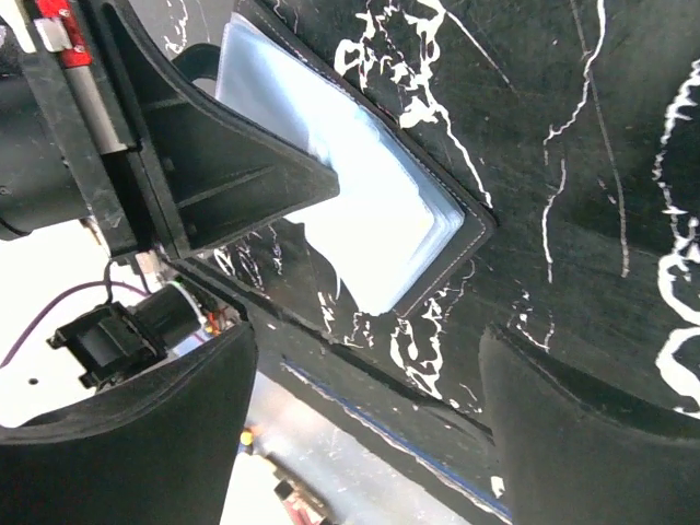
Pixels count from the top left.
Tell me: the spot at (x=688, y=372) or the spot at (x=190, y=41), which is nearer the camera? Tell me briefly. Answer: The spot at (x=688, y=372), it seems.
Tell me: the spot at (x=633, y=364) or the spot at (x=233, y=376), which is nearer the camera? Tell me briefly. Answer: The spot at (x=233, y=376), it seems.
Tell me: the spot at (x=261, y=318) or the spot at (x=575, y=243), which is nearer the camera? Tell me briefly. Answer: The spot at (x=575, y=243), it seems.
